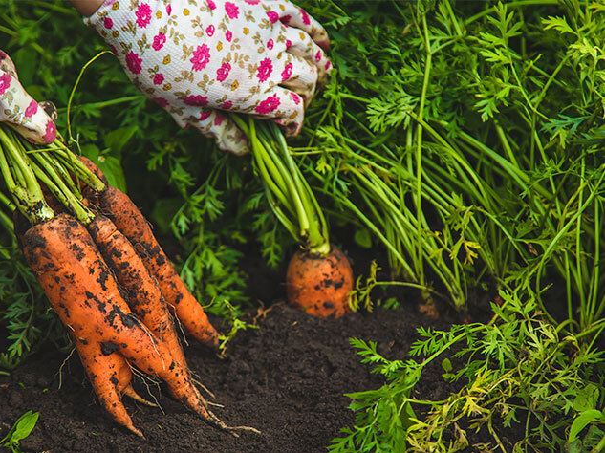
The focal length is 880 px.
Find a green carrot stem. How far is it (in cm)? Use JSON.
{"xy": [22, 170], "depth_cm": 54.3}
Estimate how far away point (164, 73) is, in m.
0.583
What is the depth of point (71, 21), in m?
0.737
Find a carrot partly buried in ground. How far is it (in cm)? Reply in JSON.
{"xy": [304, 223], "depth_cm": 65.1}
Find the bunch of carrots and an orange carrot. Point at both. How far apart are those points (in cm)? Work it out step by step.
Bunch of carrots: at (102, 272), depth ≈ 55.8 cm
Orange carrot: at (101, 308), depth ≈ 55.7 cm
Gap in the image plane ≈ 2.2 cm
Depth gap = 55.8 - 55.7 = 0.1 cm
Total distance = √(gap in the image plane² + depth gap²) = √(2.2² + 0.1²) = 2.2 cm
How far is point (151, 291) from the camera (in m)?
0.588
